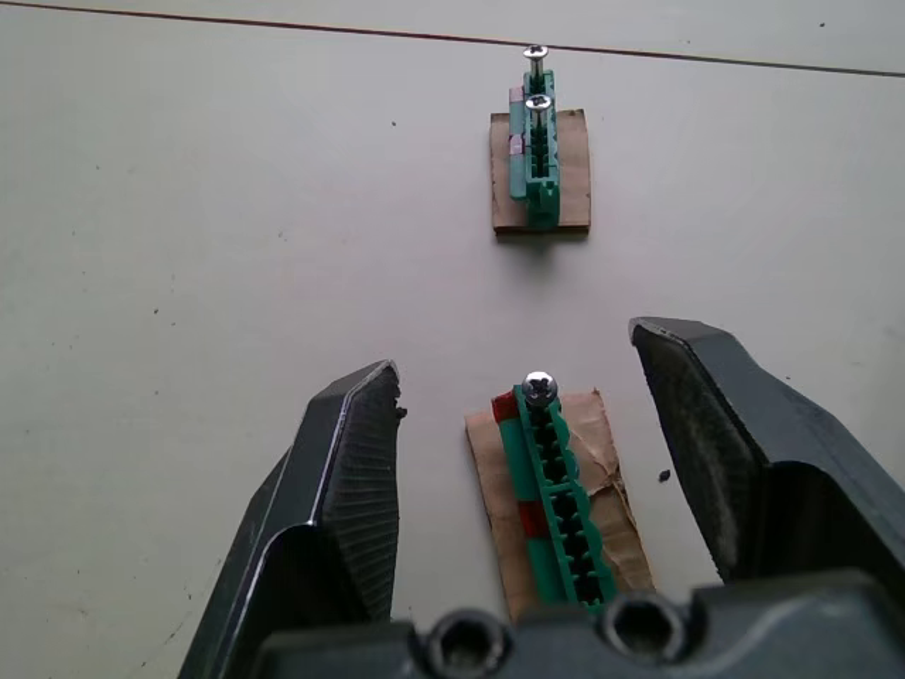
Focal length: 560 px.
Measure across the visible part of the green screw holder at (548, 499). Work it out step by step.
Real span ≈ 1.5 cm
Endpoints: (519, 509), (583, 489)
Span in pixels = √((583 − 519)² + (509 − 489)²) = 67 px
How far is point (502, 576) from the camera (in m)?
0.122
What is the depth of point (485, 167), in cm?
17.7
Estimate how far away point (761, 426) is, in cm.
6.5
